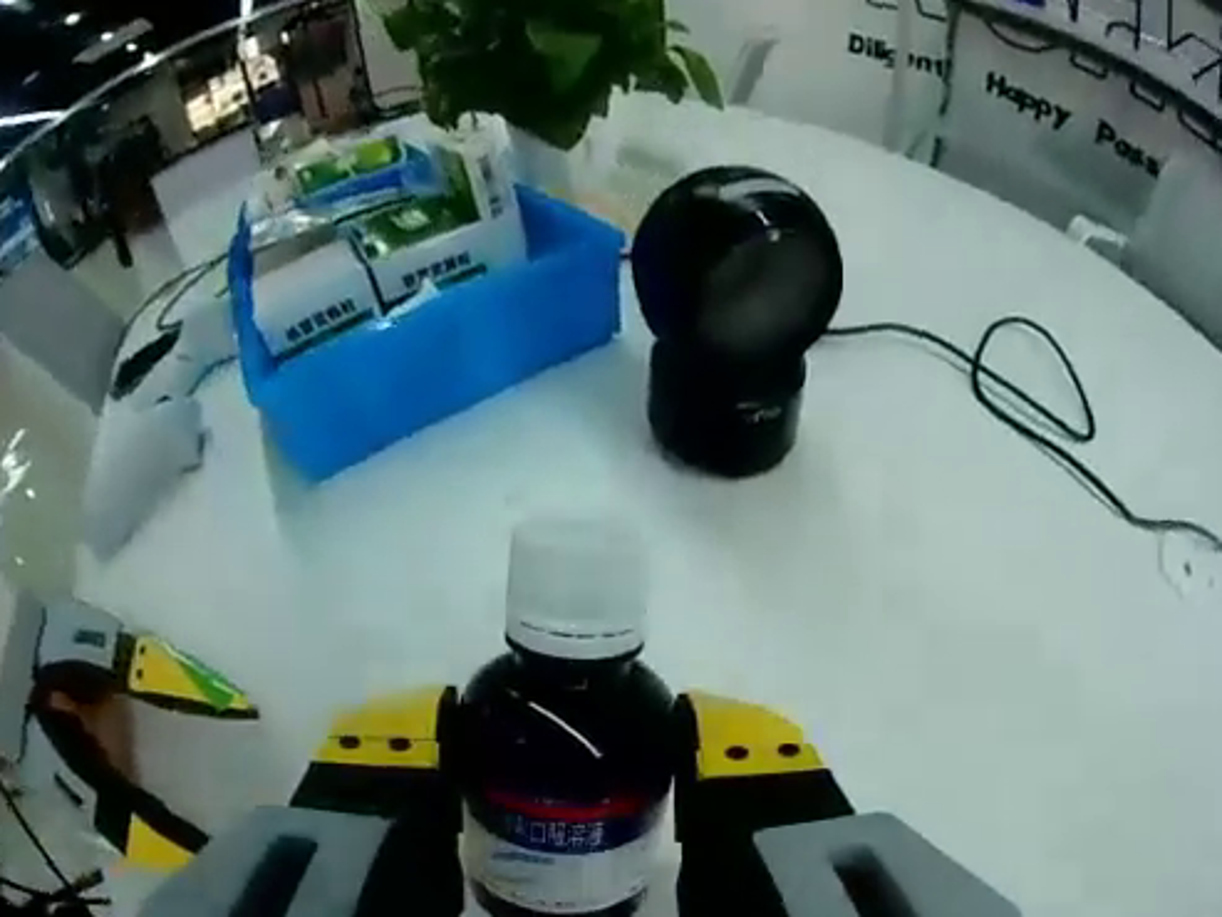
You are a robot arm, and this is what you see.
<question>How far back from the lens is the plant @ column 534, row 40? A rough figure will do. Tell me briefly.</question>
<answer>In camera coordinates, the plant @ column 534, row 40 has a depth of 37 cm.</answer>
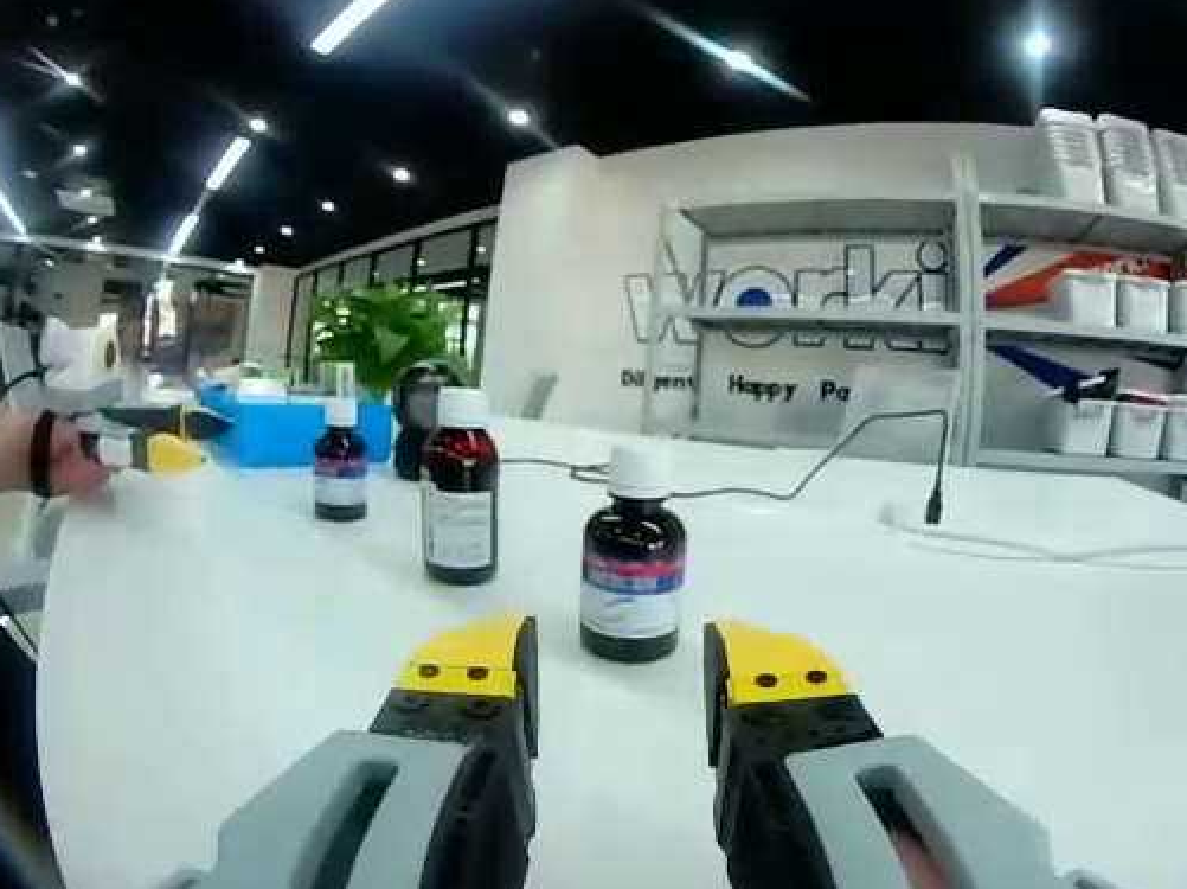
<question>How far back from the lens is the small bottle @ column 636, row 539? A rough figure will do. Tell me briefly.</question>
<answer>In camera coordinates, the small bottle @ column 636, row 539 has a depth of 20 cm.</answer>
